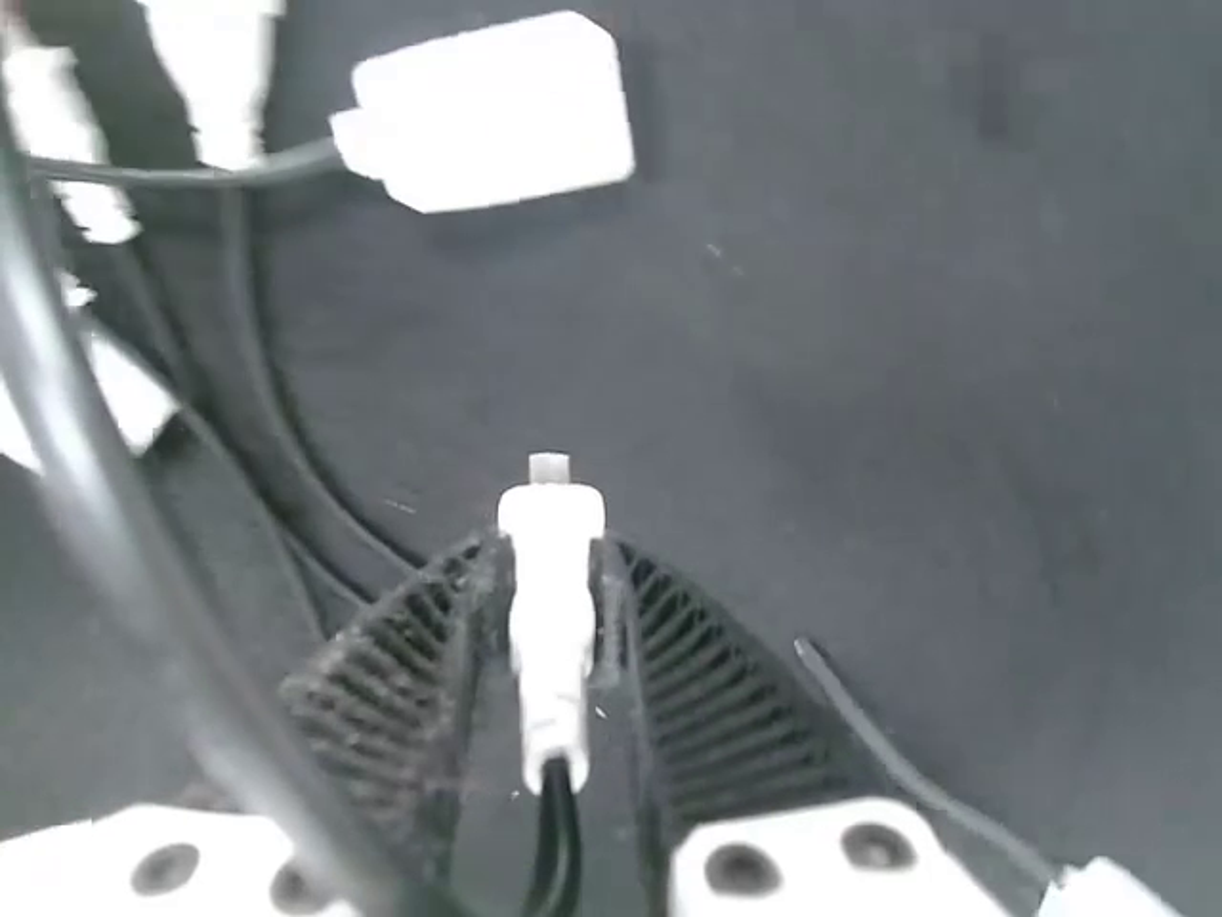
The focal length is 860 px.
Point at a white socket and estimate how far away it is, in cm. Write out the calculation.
Pixel: (493, 113)
Edge pixels: (339, 146), (624, 90)
Size in pixels = √((624 - 339)² + (146 - 90)²) = 290 px
Real size ≈ 6.4 cm
Distance from the camera = focal length × real size / size in pixels = 860 × 6.4 / 290 = 19.0 cm
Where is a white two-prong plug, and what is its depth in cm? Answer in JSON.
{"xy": [550, 595], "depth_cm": 12.3}
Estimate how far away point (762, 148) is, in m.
0.201
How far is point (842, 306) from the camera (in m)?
0.214
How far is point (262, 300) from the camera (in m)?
0.204
